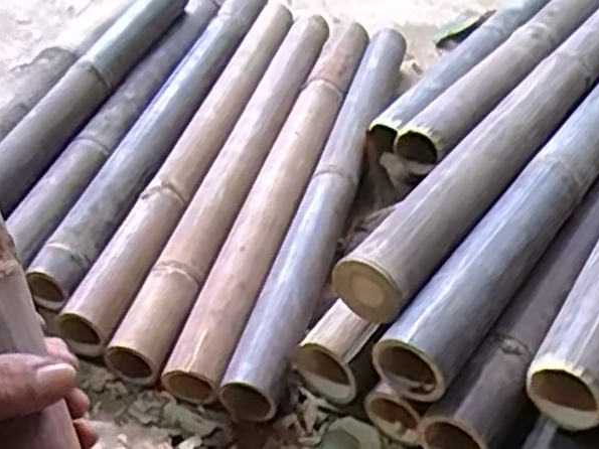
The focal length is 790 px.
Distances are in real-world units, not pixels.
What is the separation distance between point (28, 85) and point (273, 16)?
1.264 ft

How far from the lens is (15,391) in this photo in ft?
1.121

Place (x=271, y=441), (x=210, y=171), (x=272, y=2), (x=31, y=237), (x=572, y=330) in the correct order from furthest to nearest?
(x=272, y=2) → (x=210, y=171) → (x=31, y=237) → (x=271, y=441) → (x=572, y=330)

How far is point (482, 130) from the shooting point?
816 millimetres

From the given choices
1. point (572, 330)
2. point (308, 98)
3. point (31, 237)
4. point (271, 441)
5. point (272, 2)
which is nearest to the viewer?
point (572, 330)

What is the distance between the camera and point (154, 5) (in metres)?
1.067

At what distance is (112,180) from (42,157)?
0.086 meters

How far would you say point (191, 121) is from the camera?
948 mm

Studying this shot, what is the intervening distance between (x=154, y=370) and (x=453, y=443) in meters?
0.267

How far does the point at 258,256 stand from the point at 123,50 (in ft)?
1.251

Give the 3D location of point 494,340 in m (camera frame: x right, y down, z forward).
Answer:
(0.161, 0.096, 0.657)

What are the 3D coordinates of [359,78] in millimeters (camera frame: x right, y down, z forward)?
(79, -192, 1040)

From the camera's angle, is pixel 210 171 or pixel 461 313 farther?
pixel 210 171

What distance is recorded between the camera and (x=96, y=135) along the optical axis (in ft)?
2.967

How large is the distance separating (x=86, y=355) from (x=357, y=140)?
401 mm

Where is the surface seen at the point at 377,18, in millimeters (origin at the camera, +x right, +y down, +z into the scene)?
(125, -332, 1279)

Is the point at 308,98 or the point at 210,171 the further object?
the point at 308,98

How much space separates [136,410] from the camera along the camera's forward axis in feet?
2.290

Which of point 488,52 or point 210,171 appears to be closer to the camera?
point 210,171

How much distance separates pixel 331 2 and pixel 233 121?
1.449 feet

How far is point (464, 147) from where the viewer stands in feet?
2.581

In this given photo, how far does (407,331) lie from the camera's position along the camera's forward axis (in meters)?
0.602

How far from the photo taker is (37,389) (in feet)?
1.143
